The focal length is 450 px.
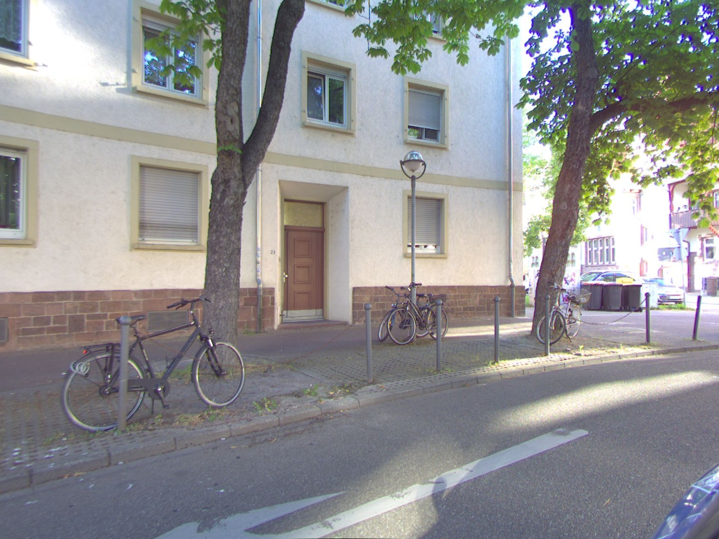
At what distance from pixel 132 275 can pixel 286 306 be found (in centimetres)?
382

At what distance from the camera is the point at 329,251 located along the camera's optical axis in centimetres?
1171

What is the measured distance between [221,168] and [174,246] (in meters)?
3.66

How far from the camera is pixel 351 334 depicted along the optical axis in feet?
31.2

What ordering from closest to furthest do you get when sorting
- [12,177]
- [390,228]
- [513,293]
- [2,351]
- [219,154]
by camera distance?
[219,154] < [2,351] < [12,177] < [390,228] < [513,293]

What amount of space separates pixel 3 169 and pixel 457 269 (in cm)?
1067

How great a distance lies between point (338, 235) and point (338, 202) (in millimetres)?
822

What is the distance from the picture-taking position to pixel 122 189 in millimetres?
8510

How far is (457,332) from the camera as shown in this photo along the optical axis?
10.4 metres

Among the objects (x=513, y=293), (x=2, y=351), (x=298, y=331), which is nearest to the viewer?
(x=2, y=351)

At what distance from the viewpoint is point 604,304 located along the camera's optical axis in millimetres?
17512

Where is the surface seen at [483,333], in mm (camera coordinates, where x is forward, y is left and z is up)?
(10026, -2754, -1384)

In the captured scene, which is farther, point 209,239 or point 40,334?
point 40,334

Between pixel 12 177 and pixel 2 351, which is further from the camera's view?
pixel 12 177

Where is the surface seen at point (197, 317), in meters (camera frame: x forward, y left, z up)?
(4.59, 1.68, -0.48)

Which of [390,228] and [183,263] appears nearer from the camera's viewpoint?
[183,263]

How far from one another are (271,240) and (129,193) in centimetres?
309

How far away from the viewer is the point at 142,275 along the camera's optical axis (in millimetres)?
8694

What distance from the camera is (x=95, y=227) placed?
821 cm

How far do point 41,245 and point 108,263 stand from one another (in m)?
1.10

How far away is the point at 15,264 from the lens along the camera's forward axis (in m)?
7.46

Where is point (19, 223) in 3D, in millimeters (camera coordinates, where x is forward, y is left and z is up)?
(7548, 5869, 758)

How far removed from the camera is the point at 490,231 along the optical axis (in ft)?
43.9
